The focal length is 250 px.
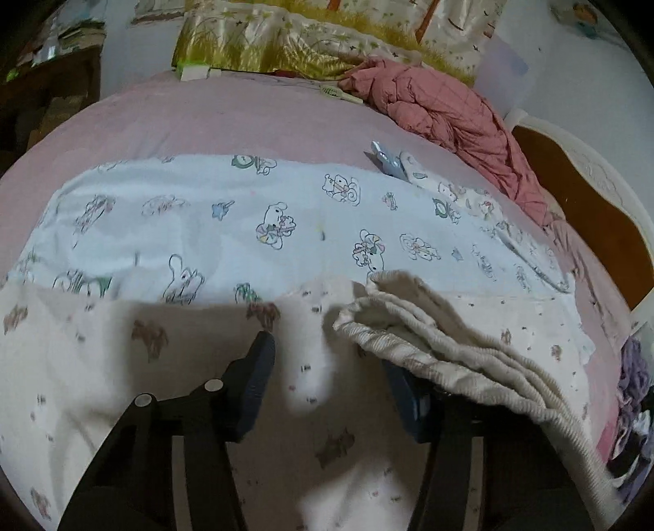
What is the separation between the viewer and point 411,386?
7.4 cm

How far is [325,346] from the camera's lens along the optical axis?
0.133 meters

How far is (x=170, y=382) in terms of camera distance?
8.7 cm

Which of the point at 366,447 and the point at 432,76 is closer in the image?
the point at 366,447

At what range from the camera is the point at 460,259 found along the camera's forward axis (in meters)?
0.275

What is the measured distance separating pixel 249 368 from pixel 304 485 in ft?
0.247

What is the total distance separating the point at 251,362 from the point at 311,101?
0.729 m

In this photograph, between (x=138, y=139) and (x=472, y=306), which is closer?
(x=472, y=306)

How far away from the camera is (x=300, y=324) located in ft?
0.446

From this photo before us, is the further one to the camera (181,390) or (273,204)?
(273,204)

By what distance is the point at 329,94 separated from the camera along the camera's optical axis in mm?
758

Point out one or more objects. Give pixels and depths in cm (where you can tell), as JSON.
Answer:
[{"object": "cream pants", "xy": [123, 367], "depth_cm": 7.7}, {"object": "ribbed waistband", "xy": [449, 335]}, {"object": "pink bed", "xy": [204, 122], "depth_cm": 33.0}, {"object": "pale blue printed sheet", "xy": [245, 213], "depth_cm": 20.8}, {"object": "pink quilt", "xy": [449, 119], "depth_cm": 75.8}]

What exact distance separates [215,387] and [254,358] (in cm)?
2.0

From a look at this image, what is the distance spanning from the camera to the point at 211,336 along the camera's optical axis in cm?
11.1

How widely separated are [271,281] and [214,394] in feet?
0.374

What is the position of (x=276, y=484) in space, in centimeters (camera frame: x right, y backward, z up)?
(-2.4, -8.8, -10.3)

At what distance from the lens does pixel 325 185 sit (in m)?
0.267

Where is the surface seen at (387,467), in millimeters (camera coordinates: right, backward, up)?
(34, -106, -109)
